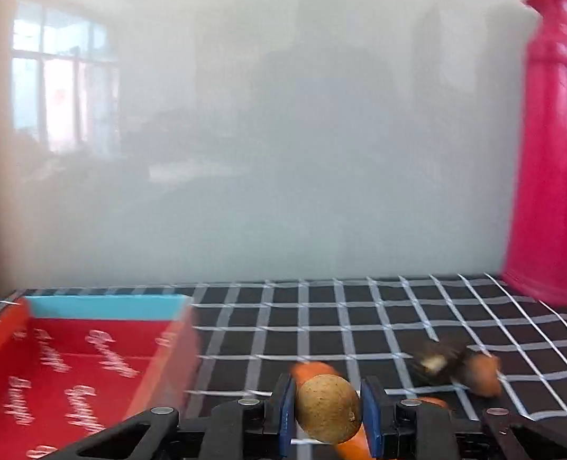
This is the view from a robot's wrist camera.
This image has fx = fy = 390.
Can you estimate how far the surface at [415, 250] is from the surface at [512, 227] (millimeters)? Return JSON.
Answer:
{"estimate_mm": 128}
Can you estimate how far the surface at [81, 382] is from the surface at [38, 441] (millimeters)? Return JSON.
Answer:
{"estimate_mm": 71}
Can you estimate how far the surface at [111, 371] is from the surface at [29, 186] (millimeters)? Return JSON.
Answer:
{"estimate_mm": 346}
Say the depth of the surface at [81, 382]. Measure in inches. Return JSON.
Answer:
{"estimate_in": 10.8}
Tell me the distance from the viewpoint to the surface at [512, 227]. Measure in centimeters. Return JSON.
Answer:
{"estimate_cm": 42.3}
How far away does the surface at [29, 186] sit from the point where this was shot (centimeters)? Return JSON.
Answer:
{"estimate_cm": 48.2}
